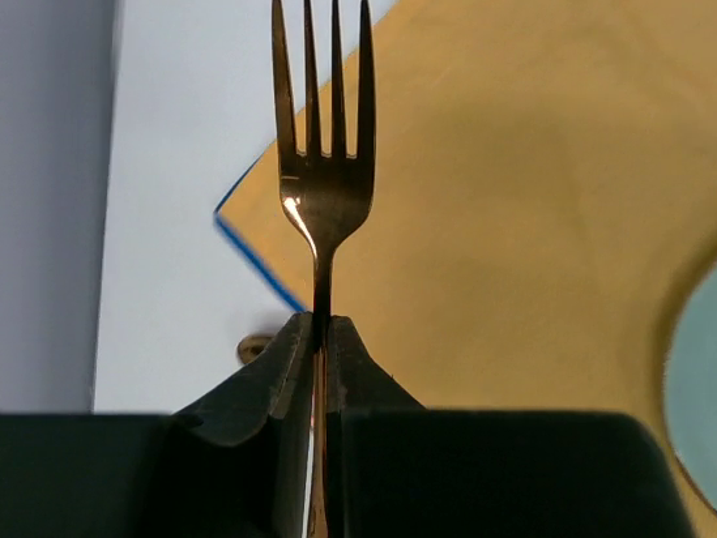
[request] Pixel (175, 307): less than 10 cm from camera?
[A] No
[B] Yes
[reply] A
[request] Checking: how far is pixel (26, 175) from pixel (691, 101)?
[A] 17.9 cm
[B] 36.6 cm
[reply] B
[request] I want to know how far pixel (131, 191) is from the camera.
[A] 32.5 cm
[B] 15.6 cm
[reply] A
